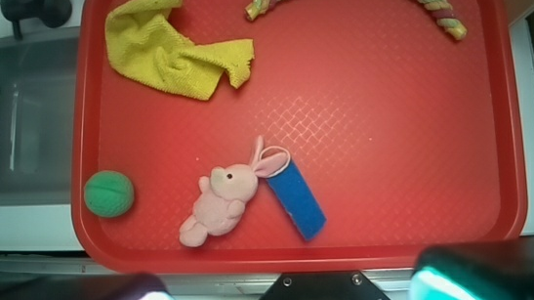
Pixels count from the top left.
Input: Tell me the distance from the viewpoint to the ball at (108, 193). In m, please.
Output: Looks like 0.250 m.
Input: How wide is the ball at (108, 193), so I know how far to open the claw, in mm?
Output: Roughly 38 mm.
